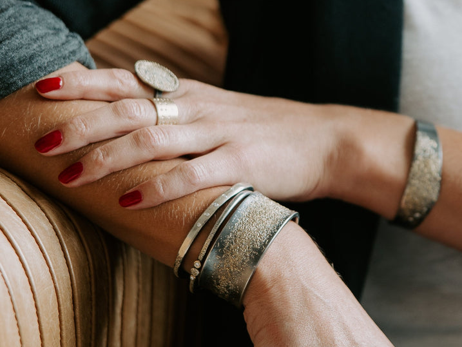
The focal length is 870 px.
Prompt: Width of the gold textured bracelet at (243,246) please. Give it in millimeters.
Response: 25mm

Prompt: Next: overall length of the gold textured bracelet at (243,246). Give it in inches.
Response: 2.2in

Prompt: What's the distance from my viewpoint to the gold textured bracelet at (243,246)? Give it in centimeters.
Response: 44.3cm

